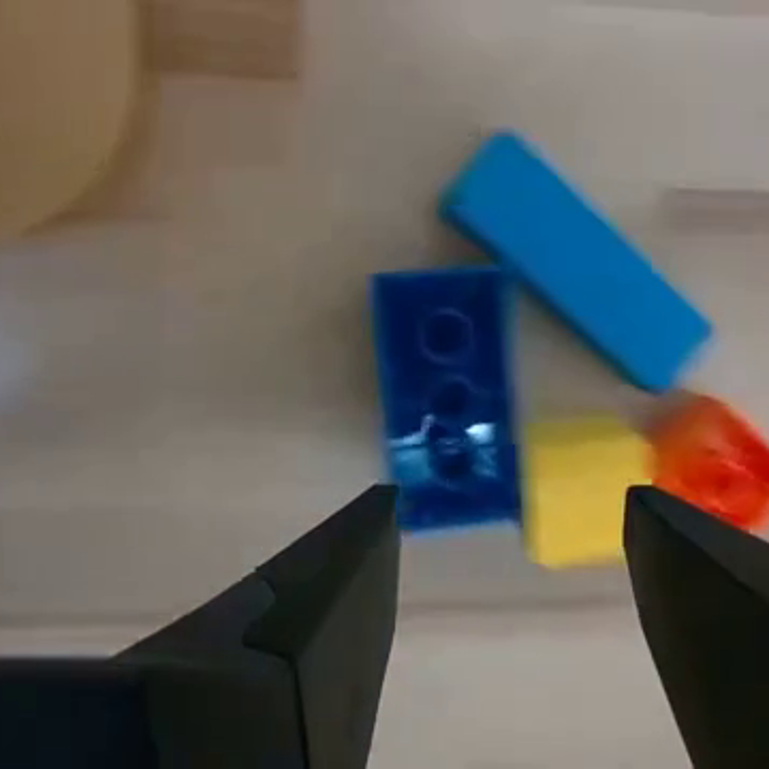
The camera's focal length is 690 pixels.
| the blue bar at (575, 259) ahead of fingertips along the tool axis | 3.0 in |
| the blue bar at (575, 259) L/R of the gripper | right |
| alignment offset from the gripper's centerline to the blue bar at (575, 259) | right: 0.8 in, up: 1.1 in |
